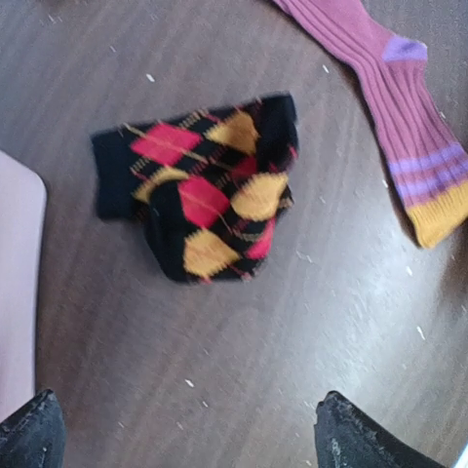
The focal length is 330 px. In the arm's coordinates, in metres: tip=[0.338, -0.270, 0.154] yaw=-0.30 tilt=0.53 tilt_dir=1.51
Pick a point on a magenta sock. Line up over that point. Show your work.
Magenta sock: at (438, 180)
Going straight down, the gripper lands at: (216, 332)
Gap right in the image ≈ 0.187 m
Gap up in the image ≈ 0.115 m
Image right, in the arm's axes = (cos(yaw), sin(yaw)) = (cos(-0.30), sin(-0.30)) = (0.955, -0.296)
Image up, in the arm's axes = (-sin(yaw), cos(yaw)) = (0.296, 0.955)
Move = gap right × image right + gap up × image up = 0.187 × (0.955, -0.296) + 0.115 × (0.296, 0.955) = (0.213, 0.054) m
Goal = tip + move = (0.338, -0.270) + (0.213, 0.054) = (0.551, -0.216) m
Length of the move = √(0.213² + 0.054²) = 0.220 m
Lined up before the move (within 0.02 m)? 0.220 ≥ 0.02, so no
